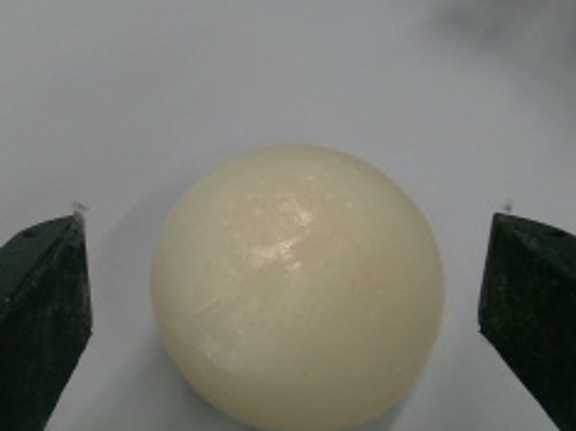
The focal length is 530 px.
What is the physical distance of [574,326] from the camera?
80mm

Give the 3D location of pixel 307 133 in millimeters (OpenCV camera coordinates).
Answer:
(6, -27, 175)

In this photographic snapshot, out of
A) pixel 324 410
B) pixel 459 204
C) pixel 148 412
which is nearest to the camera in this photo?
pixel 324 410

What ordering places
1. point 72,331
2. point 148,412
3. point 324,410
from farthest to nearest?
point 148,412 > point 324,410 > point 72,331

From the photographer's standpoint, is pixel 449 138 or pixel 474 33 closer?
pixel 449 138

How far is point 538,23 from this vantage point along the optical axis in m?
0.209

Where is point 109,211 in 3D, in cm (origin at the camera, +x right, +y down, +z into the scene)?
(-5.3, -0.1, 15.3)

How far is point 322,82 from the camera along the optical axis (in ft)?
0.608

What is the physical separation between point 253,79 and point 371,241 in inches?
3.49

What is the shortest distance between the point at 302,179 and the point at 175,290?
0.038 meters

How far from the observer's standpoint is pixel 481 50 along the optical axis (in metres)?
0.200

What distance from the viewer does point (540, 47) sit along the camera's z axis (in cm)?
20.4

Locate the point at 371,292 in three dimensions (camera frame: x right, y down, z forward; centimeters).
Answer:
(1.7, 1.6, 11.3)

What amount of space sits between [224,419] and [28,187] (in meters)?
0.090

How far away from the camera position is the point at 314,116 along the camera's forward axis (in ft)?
0.585

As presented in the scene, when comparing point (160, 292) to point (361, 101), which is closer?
point (160, 292)

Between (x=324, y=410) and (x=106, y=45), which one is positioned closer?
(x=324, y=410)

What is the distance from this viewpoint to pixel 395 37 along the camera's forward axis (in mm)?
198

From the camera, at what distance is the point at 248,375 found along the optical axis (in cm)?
10.6

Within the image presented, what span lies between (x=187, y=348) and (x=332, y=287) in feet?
0.106

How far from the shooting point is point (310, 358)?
0.353 ft

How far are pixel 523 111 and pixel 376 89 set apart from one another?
50 millimetres

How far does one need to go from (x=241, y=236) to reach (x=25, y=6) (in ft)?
0.461
